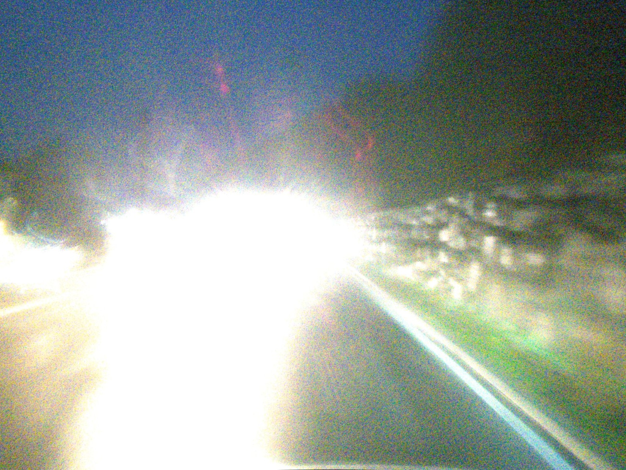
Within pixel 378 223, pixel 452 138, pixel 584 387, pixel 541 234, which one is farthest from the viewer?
pixel 452 138

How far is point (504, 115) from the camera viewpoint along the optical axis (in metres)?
22.4

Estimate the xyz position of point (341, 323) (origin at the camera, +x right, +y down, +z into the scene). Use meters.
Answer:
(0.50, 1.45, 10.92)

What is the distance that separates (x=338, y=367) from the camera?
732cm

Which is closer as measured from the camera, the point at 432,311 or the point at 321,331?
the point at 321,331

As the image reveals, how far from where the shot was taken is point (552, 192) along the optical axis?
27.4 ft

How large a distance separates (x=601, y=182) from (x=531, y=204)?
7.05 feet

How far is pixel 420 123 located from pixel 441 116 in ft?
5.59

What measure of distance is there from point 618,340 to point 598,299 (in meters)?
0.92

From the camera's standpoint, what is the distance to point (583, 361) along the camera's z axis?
6382 millimetres

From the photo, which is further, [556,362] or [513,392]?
[556,362]

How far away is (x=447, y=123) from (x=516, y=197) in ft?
78.7

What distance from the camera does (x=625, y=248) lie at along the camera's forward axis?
614cm

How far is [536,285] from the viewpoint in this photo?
27.7 feet

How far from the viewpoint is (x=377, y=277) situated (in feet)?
66.2

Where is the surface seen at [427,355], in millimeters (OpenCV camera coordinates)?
(1452, 1461, 8010)

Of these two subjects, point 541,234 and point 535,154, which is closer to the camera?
point 541,234

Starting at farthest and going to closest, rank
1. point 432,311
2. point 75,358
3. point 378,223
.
point 378,223 → point 432,311 → point 75,358

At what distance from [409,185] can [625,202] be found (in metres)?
39.9

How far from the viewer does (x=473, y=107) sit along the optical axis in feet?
99.5

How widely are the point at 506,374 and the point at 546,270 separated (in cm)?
183

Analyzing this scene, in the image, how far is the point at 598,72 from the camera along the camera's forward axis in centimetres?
1549

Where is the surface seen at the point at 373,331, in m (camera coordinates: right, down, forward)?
(0.94, 1.43, 9.84)
